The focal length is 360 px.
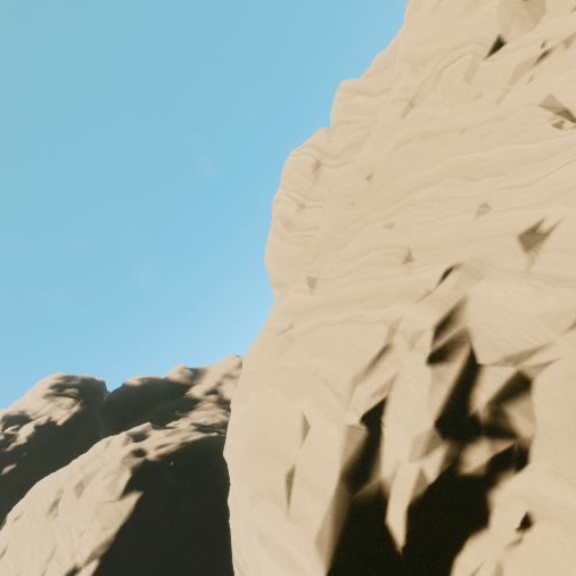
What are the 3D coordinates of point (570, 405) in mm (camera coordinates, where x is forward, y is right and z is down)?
(7422, 5581, 2356)

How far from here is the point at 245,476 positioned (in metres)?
11.1

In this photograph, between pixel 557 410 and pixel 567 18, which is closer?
pixel 557 410

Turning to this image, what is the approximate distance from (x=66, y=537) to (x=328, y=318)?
46.8 meters

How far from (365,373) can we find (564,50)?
46.2 ft

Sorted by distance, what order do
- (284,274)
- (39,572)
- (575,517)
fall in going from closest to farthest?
(575,517)
(284,274)
(39,572)

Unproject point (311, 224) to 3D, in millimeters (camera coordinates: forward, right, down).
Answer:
(22534, 1358, -3777)

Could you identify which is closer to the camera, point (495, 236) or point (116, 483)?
point (495, 236)

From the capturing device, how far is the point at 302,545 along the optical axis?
27.5ft

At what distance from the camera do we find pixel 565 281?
804 centimetres

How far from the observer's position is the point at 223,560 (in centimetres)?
4161

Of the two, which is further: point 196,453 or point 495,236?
point 196,453

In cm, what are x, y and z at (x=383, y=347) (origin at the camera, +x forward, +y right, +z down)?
(882, 226, 146)

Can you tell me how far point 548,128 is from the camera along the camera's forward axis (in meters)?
12.0

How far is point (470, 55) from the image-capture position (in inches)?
632

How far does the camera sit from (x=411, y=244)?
11344 mm

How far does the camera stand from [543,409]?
7914 millimetres

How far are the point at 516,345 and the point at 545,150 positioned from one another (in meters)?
6.72

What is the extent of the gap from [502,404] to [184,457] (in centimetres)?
4908

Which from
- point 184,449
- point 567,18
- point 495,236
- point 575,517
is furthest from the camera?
point 184,449

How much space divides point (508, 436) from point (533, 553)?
238 cm

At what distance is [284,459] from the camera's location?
9418mm

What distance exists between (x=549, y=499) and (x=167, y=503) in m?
47.0
